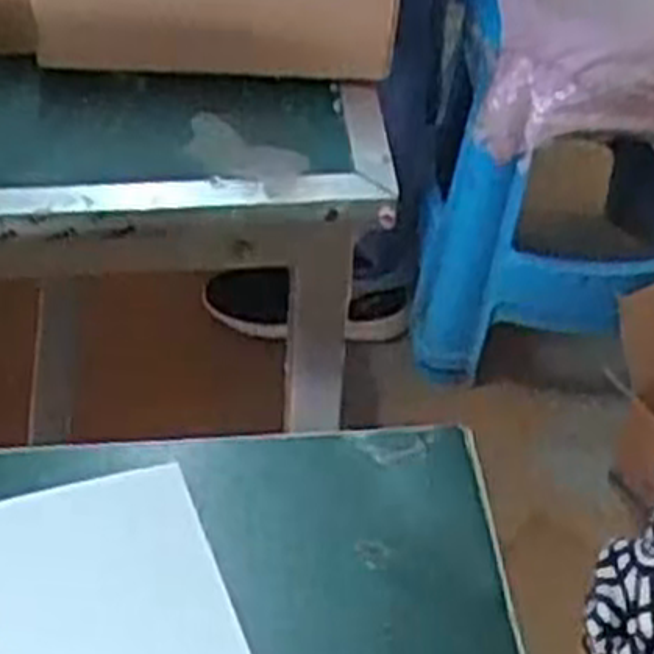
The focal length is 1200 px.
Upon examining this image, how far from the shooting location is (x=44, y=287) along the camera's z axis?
630mm

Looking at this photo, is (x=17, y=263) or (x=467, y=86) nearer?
(x=17, y=263)

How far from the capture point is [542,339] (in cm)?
143.5

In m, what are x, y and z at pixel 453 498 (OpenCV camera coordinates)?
(0.049, 0.067, 0.471)

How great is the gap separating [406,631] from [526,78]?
3.222 feet

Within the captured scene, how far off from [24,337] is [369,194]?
8.37 inches

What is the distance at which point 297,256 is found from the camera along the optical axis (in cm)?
63.3

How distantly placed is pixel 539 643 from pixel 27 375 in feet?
2.680

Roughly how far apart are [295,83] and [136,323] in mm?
160

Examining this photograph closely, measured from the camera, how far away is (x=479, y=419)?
1508 mm

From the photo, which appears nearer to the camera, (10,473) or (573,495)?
(10,473)

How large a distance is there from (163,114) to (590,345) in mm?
935

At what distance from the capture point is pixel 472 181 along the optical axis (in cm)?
143.0

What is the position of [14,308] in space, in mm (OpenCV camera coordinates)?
(-170, -10, 644)

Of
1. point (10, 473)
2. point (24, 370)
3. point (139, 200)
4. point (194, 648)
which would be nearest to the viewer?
point (194, 648)

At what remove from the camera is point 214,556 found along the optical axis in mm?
440

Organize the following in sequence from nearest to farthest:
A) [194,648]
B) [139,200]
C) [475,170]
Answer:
[194,648], [139,200], [475,170]

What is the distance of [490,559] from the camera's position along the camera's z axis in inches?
17.88

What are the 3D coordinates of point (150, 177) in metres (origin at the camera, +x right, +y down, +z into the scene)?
(-0.088, -0.075, 0.597)

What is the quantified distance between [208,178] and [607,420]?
0.986m

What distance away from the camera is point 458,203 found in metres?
1.453

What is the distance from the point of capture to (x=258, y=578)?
0.438 meters

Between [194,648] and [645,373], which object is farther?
[645,373]
